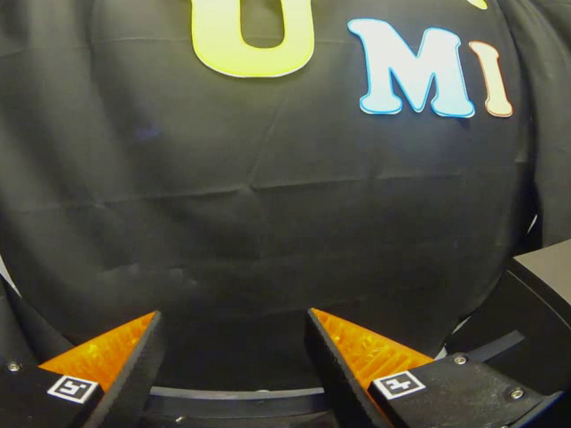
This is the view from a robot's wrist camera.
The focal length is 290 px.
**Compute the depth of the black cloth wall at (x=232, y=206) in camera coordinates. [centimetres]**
57.2

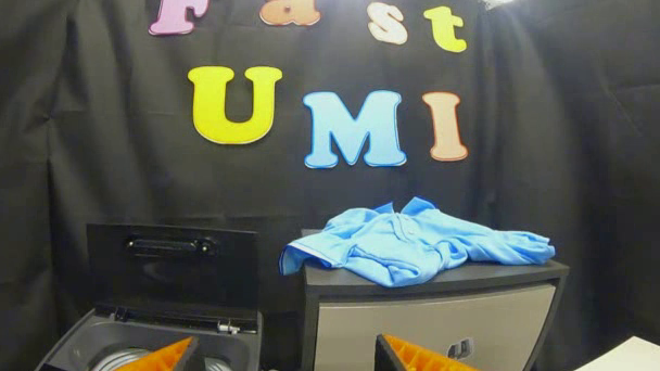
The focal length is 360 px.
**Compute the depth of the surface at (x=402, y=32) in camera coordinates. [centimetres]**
132.6

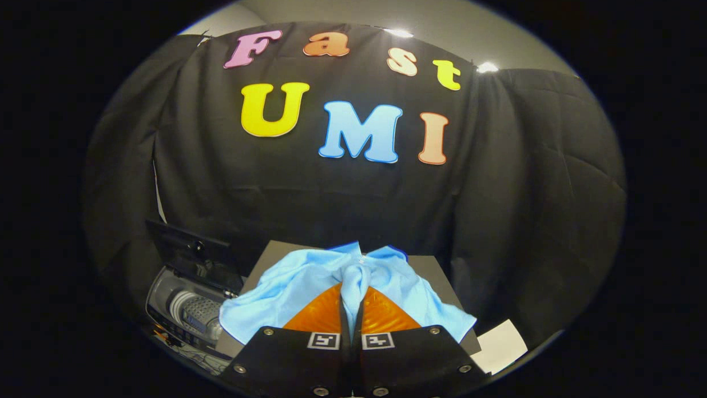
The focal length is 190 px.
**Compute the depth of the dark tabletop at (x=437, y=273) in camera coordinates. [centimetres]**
33.5

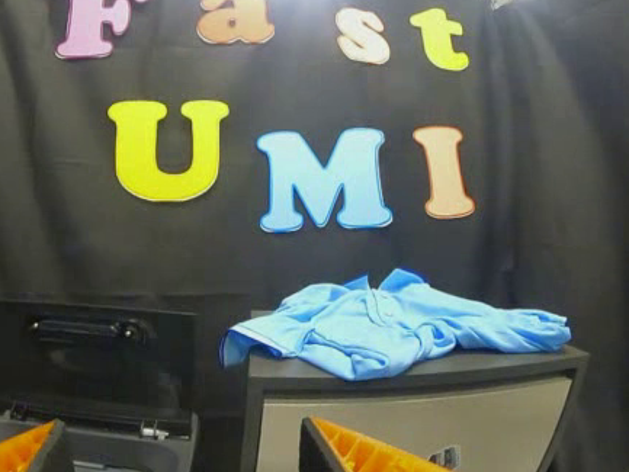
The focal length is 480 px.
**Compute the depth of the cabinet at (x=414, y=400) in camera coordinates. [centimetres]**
43.2

